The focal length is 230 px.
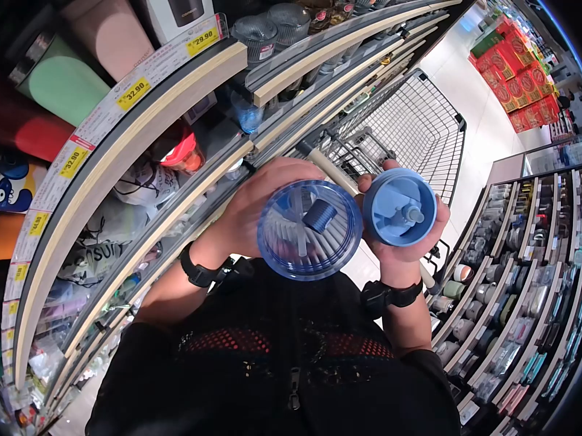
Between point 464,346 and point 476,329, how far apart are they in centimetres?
12.6

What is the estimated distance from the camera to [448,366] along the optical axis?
2.740ft

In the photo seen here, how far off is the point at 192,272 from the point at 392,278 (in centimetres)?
28.5

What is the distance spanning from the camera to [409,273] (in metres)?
0.290

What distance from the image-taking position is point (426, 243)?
24.1 centimetres

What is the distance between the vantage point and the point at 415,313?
11.99 inches

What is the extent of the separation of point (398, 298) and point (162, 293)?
0.356m

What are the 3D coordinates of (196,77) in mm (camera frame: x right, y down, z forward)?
(-86, -134, 168)

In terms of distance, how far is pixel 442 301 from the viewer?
128.4cm

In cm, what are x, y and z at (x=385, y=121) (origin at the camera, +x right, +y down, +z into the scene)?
(49.6, -49.8, 101.9)

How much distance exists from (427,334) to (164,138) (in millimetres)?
572

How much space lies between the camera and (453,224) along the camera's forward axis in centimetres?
154.7

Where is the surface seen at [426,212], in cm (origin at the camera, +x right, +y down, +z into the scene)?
(15.2, -0.6, 21.9)

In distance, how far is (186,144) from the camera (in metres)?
0.335

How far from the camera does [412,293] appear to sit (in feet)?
0.974

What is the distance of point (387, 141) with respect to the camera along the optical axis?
1.023 meters

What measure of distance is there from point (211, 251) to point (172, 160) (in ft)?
0.601
